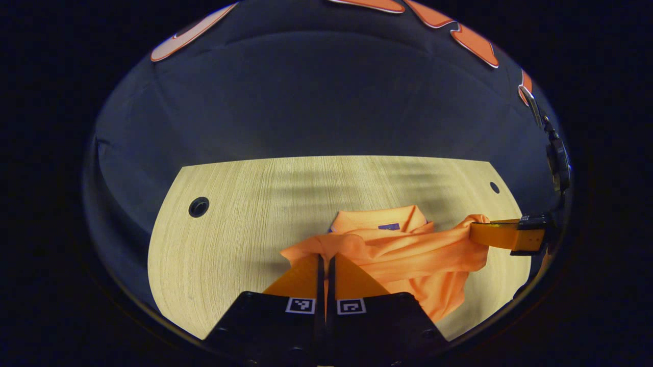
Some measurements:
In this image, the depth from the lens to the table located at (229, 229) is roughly 32 cm.
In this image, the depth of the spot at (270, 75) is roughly 26 cm.
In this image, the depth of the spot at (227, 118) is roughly 34 cm.
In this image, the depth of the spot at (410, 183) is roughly 43 cm.
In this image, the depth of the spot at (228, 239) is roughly 30 cm.
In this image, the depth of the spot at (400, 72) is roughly 27 cm.
